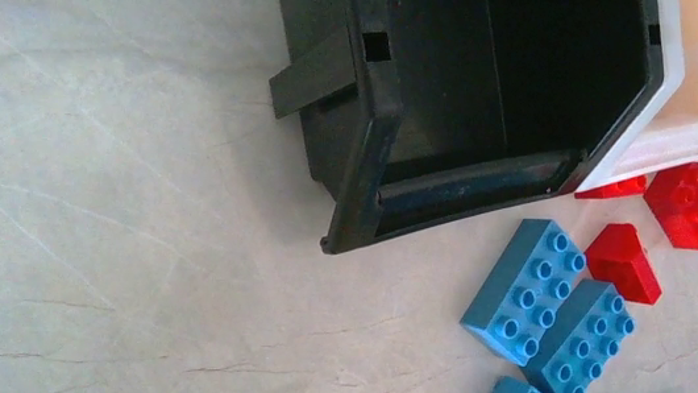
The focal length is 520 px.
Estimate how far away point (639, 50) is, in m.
0.182
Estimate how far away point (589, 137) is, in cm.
20.8
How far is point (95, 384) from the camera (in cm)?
16.6
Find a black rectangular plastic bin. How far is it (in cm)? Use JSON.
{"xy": [476, 61], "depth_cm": 23.6}
